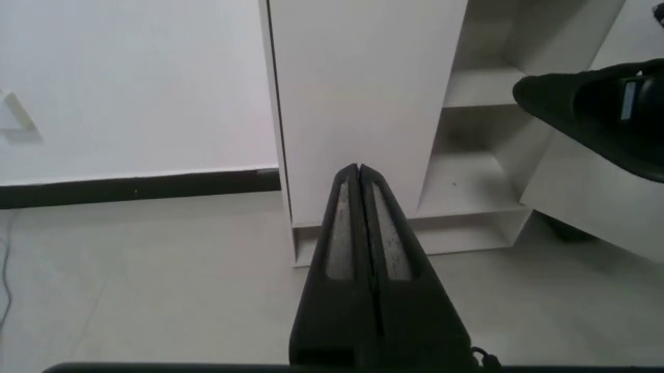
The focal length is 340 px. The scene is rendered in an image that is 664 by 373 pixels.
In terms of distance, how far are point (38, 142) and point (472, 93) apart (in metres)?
0.751

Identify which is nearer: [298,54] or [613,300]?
[298,54]

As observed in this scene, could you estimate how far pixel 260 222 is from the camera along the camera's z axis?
66.8 cm

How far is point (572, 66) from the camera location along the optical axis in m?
0.448

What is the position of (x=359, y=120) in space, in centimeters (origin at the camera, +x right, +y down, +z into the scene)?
(3.6, -8.6, 41.6)

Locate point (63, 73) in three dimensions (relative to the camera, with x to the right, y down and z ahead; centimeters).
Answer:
(-43.0, -19.0, 54.2)

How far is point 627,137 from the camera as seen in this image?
0.818 ft

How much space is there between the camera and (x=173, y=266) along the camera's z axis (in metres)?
0.600

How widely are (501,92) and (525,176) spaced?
0.147 metres

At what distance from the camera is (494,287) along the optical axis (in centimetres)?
58.9

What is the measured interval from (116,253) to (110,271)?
0.126 ft

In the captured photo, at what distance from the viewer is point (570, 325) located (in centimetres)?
54.3

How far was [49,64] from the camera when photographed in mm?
533

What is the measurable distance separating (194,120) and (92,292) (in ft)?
1.122

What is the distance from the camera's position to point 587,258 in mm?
632

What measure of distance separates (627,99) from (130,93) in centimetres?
65.9

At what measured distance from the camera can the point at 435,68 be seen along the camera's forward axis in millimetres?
386

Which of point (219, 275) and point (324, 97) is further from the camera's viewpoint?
point (219, 275)

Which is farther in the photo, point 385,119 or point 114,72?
point 114,72

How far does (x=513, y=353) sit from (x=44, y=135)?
2.859 ft

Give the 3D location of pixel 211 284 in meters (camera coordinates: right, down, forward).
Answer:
(-0.203, 0.162, 0.578)
